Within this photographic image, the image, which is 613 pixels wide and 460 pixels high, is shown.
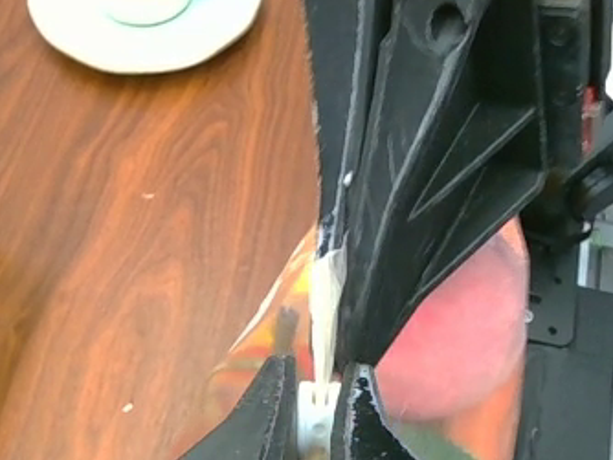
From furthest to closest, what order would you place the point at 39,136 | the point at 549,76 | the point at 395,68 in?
the point at 39,136
the point at 549,76
the point at 395,68

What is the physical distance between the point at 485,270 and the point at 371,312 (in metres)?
0.074

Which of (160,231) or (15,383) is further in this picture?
(160,231)

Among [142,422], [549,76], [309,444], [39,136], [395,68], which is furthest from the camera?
[39,136]

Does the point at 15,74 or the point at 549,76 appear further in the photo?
the point at 15,74

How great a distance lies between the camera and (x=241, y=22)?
0.621 m

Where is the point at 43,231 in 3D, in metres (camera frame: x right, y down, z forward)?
(-0.192, 0.002, 0.538)

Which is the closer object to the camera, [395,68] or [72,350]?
[395,68]

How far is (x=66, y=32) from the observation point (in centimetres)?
61.9

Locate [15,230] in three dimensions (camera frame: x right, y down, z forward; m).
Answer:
(-0.212, 0.001, 0.539)

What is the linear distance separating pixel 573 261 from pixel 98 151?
0.372 meters

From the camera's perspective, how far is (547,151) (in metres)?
0.189

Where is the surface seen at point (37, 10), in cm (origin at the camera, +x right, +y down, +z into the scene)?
(-22.5, -18.5, 62.6)

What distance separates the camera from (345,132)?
0.159 meters

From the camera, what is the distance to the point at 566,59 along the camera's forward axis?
6.55 inches

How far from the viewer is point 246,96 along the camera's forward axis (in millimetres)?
605

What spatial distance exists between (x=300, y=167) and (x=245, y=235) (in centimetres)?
7.4

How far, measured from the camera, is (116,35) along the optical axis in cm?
62.4

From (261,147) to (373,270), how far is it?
432 millimetres

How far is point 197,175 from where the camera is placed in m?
0.564

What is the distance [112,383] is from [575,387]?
30.8 centimetres

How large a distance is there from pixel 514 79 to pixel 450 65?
0.111 ft

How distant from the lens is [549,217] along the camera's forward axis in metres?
0.463
